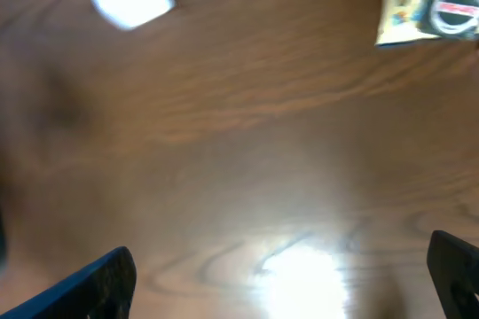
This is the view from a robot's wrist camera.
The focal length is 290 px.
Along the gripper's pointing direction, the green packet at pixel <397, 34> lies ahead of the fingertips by 0.35 metres.
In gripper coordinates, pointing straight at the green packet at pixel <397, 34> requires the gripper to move up.
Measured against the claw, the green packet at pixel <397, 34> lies right.
